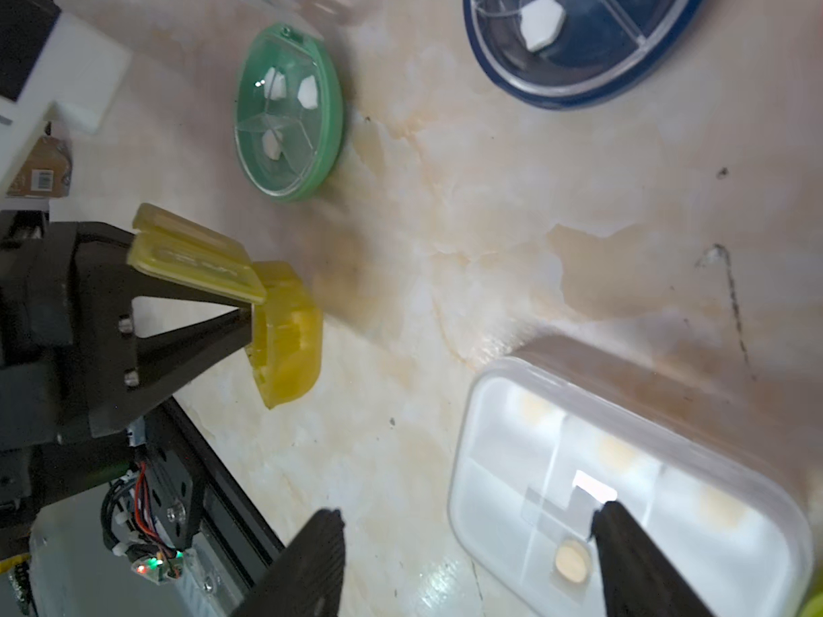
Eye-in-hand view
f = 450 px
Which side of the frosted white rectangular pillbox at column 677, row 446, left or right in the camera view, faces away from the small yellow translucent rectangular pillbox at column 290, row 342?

right

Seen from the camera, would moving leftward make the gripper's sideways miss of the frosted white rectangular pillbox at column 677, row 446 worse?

yes

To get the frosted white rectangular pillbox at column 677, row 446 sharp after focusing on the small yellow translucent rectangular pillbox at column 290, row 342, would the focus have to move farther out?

no

